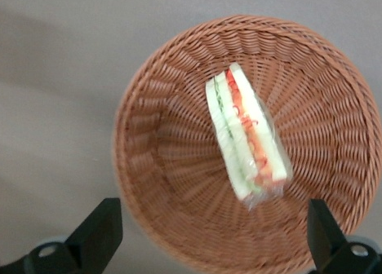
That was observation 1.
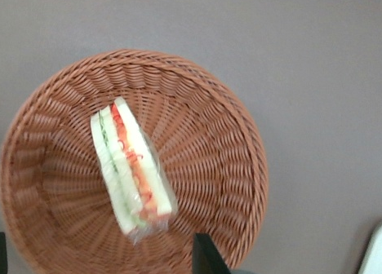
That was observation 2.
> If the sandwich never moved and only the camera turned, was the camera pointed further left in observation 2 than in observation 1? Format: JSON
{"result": "no"}
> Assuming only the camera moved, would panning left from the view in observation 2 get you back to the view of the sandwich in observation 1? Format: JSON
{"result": "yes"}
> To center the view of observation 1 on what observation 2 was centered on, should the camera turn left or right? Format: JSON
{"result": "right"}
